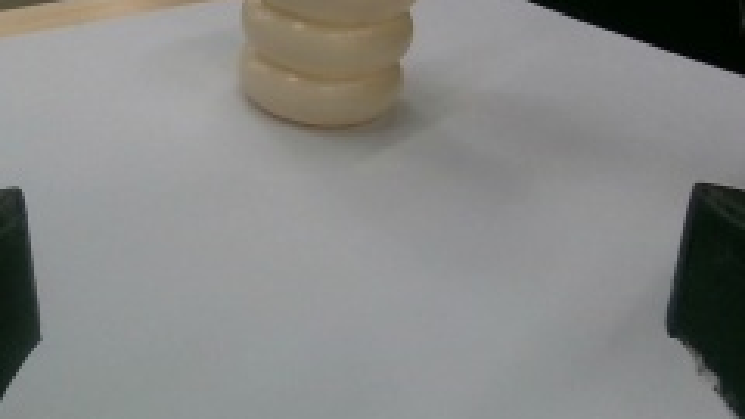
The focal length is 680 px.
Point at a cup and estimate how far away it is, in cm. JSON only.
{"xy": [327, 1], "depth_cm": 35.4}
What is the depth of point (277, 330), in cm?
26.1
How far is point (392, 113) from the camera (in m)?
0.43
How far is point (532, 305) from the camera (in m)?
0.29
